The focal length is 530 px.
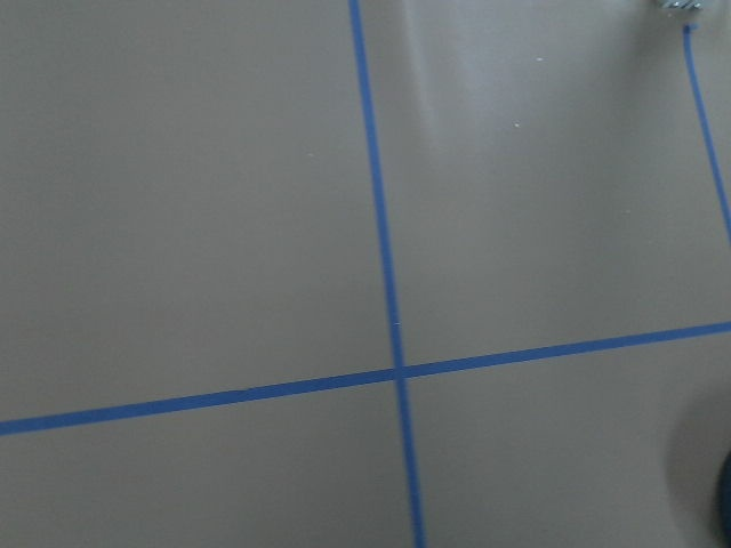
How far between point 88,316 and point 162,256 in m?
0.07

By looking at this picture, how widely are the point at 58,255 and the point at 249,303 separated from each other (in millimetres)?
153

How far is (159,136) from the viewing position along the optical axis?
453 mm

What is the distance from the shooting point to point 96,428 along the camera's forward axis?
1.324ft

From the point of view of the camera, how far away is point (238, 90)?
47.6 cm

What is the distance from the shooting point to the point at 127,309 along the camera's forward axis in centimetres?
42.3

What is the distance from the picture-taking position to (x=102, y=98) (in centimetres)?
44.8

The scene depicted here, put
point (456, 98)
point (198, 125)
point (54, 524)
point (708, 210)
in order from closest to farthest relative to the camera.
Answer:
1. point (54, 524)
2. point (198, 125)
3. point (456, 98)
4. point (708, 210)

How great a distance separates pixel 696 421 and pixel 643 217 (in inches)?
8.35

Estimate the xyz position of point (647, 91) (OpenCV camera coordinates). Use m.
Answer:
(0.311, -0.204, 0.584)

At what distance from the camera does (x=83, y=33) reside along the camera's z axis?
1.487 ft

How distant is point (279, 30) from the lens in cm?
49.6

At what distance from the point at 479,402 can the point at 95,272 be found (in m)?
0.34

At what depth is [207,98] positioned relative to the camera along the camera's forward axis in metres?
0.47

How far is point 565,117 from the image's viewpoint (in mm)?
554

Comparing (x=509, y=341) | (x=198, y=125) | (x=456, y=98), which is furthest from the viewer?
(x=456, y=98)

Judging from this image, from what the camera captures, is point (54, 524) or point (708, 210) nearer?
point (54, 524)

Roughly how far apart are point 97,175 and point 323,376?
250 millimetres

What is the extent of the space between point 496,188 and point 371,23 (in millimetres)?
203

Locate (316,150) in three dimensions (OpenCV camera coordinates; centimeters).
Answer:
(-4.4, -11.5, 48.4)

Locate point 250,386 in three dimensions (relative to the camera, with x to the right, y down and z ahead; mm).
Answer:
(-94, 90, 435)

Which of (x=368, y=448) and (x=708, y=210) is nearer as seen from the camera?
(x=368, y=448)
